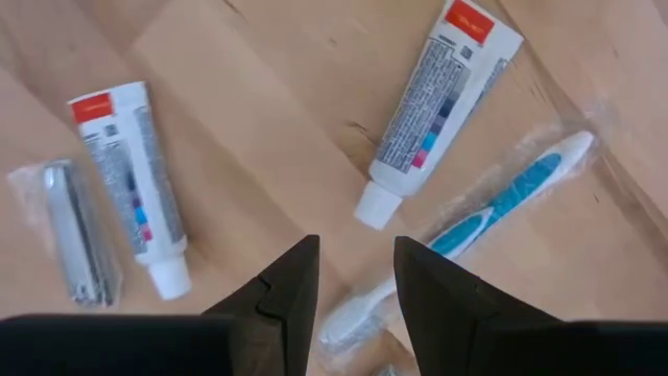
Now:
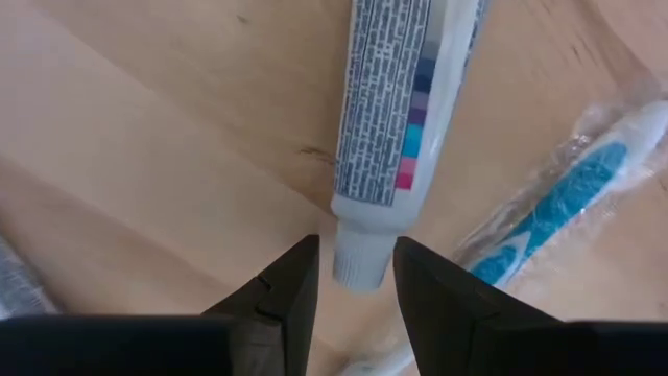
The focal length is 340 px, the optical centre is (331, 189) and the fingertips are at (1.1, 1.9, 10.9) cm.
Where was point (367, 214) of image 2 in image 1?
[390, 176]
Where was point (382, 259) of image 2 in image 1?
[391, 209]
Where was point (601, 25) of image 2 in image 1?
[549, 78]
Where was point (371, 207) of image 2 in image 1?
[394, 171]
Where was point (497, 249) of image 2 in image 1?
[471, 216]
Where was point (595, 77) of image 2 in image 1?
[543, 108]
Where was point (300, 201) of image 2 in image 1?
[343, 158]
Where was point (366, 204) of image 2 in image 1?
[392, 168]
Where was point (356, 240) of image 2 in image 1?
[379, 192]
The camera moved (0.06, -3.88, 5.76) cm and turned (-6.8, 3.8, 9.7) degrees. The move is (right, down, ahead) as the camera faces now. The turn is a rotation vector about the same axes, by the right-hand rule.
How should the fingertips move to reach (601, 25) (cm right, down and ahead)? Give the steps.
Match in image 1: (549, 78)
Lens distortion: small
With the camera's turn undone = (549, 78) rotated by (6.8, -3.8, -9.7) degrees = (504, 2)
Disparity in x = 504 − 601 = -97 px
Pixels from centre = 504 − 331 = 173 px
Depth = (focal length × move right − pixels from centre × move ahead) / disparity = (340 × 0.06 − 173 × 5.76) / (-97) = (20.4 − 996.48) / (-97) = -976.08 / (-97) = 10.1 cm
Right of the camera = (x − centre x) × depth / focal length = (601 − 331) × 10.1 / 340 = 8.0 cm
Down from the camera = (y − centre y) × depth / focal length = (25 − 189) × 10.1 / 340 = -4.9 cm
Offset = (right, down, depth) − fingertips = (8.0, -4.9, 10.1) − (1.1, 1.9, 10.9) = (6.9, -6.8, -0.8) cm
Would the fingertips close on that exact spot? no
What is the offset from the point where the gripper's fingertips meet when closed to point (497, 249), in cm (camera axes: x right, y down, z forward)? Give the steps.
Match in image 1: (471, 216)
Lens distortion: small
With the camera's turn undone = (471, 216) rotated by (6.8, -3.8, -9.7) degrees = (445, 154)
Disparity in y = 154 − 249 = -95 px
Pixels from centre = 154 − 189 = -35 px
Depth = (focal length × move down − pixels from centre × move ahead) / disparity = (340 × (-3.88) − (-35) × 5.76) / (-95) = (-1319.2 − (-201.6)) / (-95) = -1117.6 / (-95) = 11.8 cm
Right of the camera = (x − centre x) × depth / focal length = (497 − 331) × 11.8 / 340 = 5.8 cm
Down from the camera = (y − centre y) × depth / focal length = (249 − 189) × 11.8 / 340 = 2.1 cm
Offset = (right, down, depth) − fingertips = (5.8, 2.1, 11.8) − (1.1, 1.9, 10.9) = (4.7, 0.2, 0.9) cm
Would the fingertips close on that exact spot? maybe
